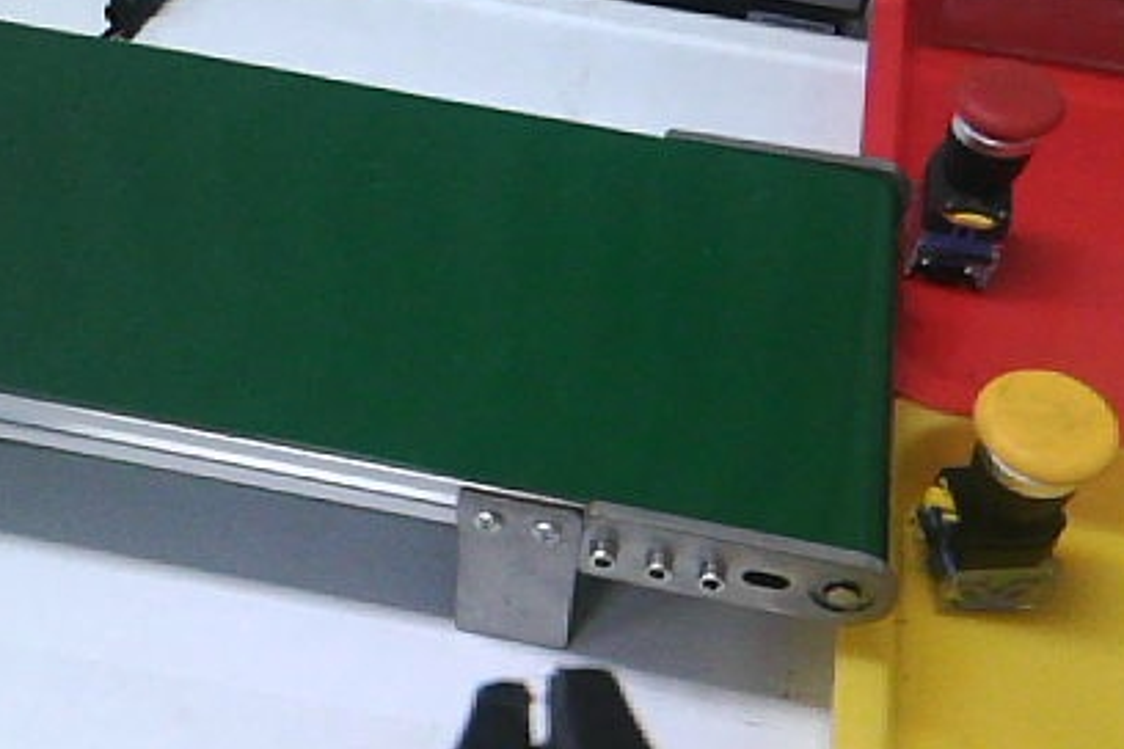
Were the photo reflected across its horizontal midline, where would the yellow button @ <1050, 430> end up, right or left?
right
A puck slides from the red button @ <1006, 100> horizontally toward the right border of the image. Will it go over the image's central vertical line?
no
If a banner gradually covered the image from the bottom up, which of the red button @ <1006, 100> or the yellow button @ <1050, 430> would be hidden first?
the yellow button
